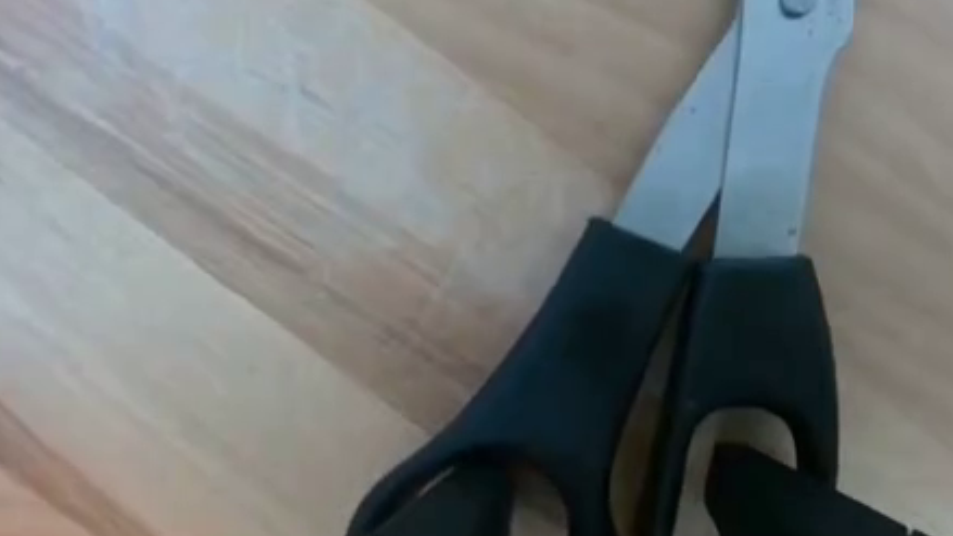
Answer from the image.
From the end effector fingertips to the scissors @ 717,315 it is 3.4cm.
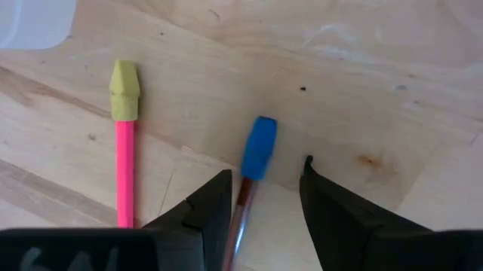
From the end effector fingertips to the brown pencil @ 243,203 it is 1.5cm.
